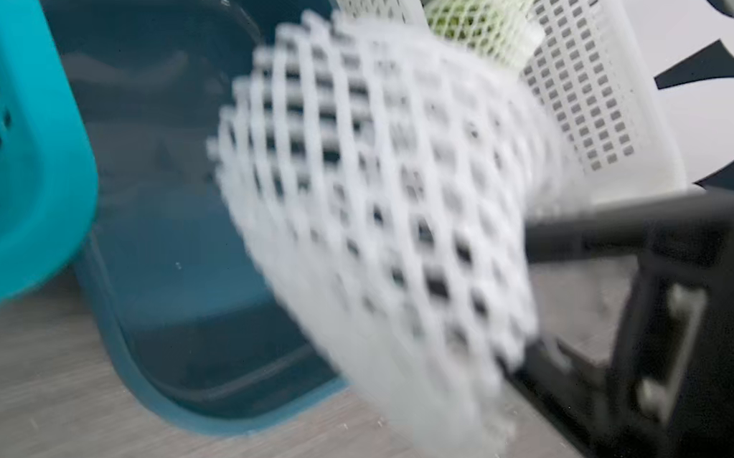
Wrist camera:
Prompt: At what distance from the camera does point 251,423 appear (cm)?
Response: about 18.4 cm

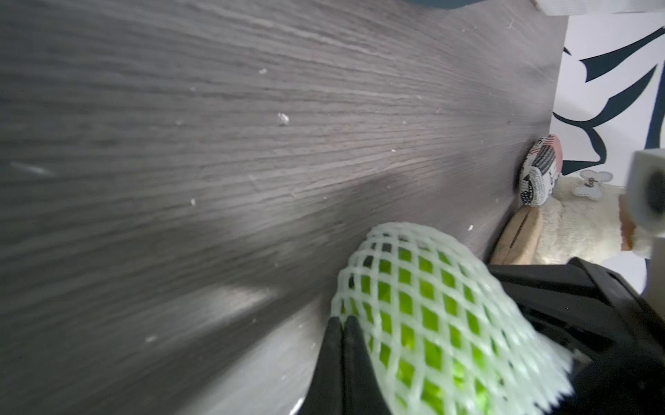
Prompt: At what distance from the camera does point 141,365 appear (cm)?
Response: about 6.7 cm

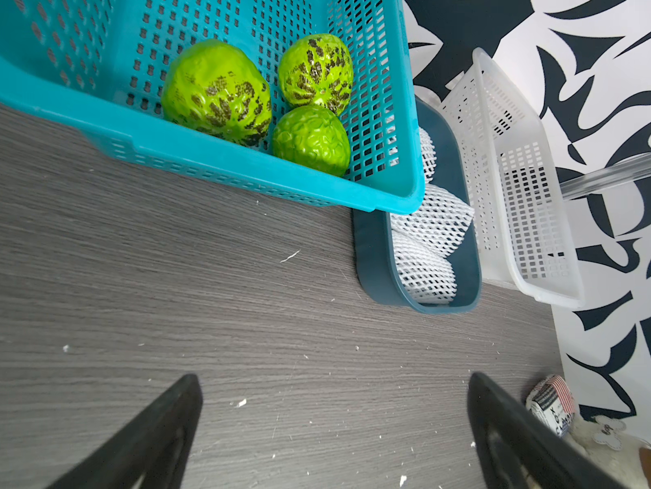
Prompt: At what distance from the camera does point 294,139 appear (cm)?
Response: about 22.5 cm

